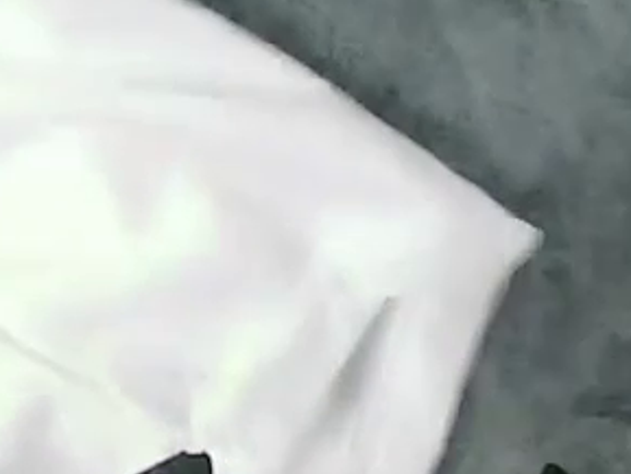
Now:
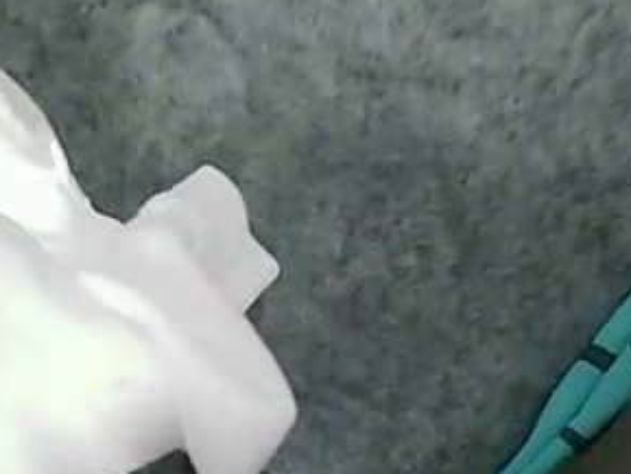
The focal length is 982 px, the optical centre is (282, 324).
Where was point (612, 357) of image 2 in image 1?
out of view
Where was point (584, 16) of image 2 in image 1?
out of view
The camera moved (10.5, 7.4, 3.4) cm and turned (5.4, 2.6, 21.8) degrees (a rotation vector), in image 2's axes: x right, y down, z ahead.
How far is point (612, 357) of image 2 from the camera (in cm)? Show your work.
Match in image 1: out of view, so can't triangulate
Estimated depth ≈ 22.4 cm
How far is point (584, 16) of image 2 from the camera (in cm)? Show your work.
Match in image 1: out of view, so can't triangulate
Estimated depth ≈ 21.1 cm
